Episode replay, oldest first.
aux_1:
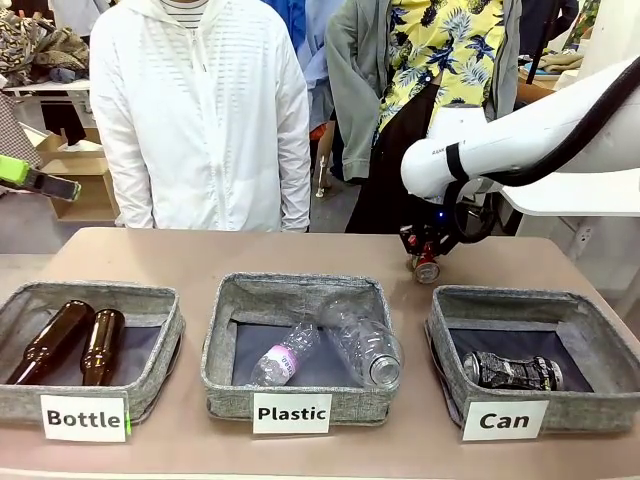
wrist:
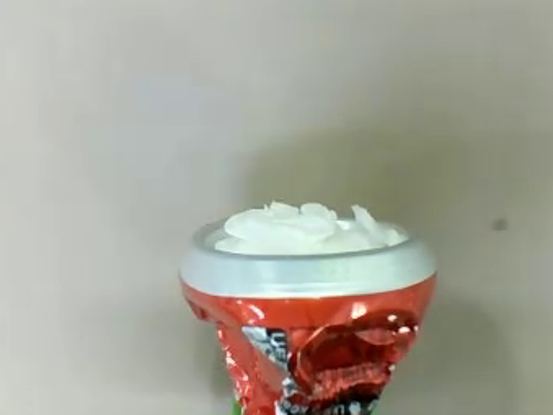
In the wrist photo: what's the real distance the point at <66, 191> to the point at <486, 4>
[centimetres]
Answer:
12.5
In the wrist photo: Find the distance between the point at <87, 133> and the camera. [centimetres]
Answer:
15.5
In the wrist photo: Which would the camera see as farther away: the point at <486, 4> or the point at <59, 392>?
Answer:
point at <59, 392>
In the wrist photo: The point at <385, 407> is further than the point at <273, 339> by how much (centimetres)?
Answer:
7.8
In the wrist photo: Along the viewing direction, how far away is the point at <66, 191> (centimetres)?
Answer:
16.1
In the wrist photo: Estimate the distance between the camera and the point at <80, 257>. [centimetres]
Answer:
16.7
